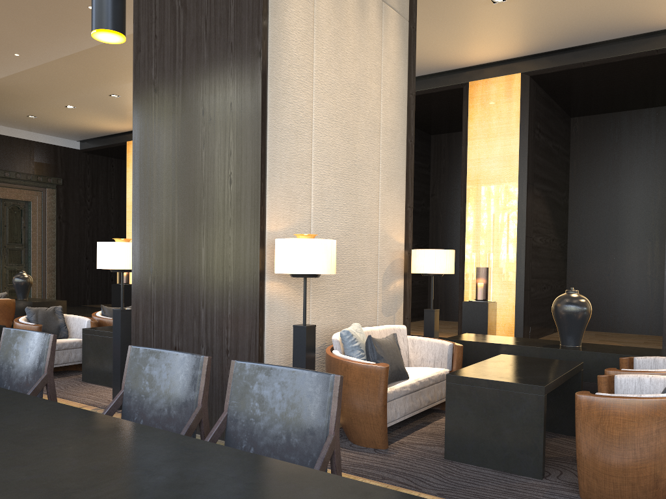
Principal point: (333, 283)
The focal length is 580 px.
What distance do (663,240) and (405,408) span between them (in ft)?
27.9

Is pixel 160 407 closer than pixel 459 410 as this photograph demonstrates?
Yes

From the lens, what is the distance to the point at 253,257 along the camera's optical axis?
361 cm

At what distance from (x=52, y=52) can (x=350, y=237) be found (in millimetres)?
6407

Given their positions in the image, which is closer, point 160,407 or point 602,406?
point 160,407

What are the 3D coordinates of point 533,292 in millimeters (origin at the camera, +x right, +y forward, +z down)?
(3260, 9353, 138)

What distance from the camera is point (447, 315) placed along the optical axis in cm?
1268

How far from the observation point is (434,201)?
42.0ft

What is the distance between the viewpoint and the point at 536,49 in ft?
27.7

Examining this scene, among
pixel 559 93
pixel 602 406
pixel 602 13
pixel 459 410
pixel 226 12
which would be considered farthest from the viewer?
pixel 559 93

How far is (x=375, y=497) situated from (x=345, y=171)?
11.5ft

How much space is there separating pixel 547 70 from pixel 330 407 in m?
8.39

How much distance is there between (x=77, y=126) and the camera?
44.8 feet

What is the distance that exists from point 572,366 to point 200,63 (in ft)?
10.5

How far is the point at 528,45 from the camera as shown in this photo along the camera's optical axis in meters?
8.31

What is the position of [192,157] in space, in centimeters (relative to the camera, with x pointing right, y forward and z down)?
(-95, 391, -86)

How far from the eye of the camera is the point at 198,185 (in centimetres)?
388

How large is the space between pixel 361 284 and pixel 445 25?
472 centimetres

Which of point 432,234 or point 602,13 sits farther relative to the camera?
point 432,234

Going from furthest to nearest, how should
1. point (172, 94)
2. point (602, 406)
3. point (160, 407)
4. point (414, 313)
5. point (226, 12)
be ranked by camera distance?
1. point (414, 313)
2. point (172, 94)
3. point (226, 12)
4. point (602, 406)
5. point (160, 407)

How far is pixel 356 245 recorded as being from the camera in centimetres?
456

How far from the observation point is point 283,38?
376cm

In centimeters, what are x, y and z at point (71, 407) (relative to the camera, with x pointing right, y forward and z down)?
(-82, 181, 39)
